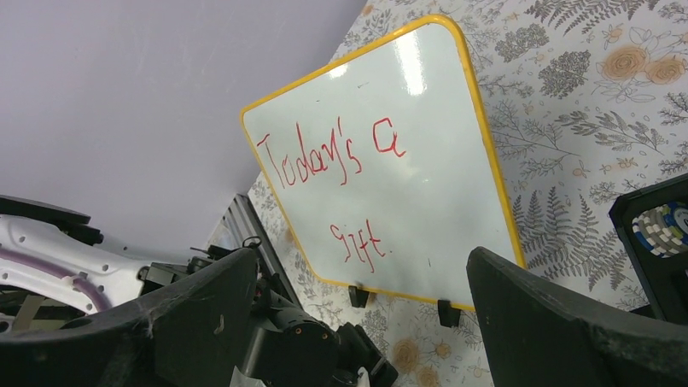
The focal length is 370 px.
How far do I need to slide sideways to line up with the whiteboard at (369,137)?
right 0.006 m

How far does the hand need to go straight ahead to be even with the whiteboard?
approximately 0.205 m

